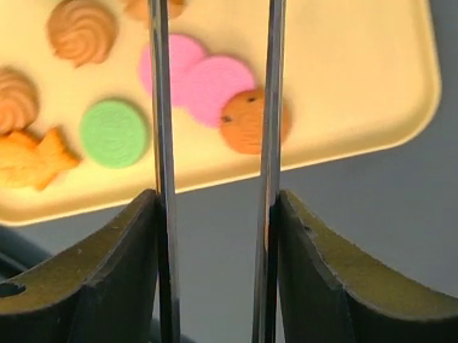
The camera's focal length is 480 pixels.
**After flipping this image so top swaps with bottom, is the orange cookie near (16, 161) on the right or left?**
left

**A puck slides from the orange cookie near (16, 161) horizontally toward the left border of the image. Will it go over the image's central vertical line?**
no

